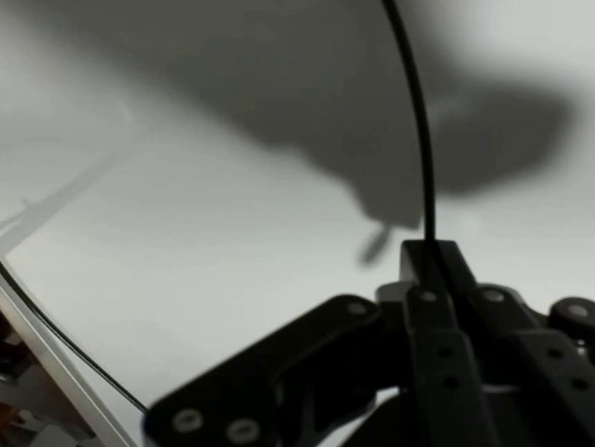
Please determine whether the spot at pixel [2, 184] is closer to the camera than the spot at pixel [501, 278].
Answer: no
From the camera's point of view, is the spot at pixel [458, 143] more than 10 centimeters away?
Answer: yes
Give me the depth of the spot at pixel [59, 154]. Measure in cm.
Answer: 24.8 centimeters
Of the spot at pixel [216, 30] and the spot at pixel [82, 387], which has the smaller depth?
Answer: the spot at pixel [216, 30]
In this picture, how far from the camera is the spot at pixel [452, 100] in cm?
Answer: 16.0 centimeters
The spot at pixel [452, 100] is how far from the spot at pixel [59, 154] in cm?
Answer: 18.3 centimeters
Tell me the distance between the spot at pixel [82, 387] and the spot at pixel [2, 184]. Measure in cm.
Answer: 17.7 centimeters
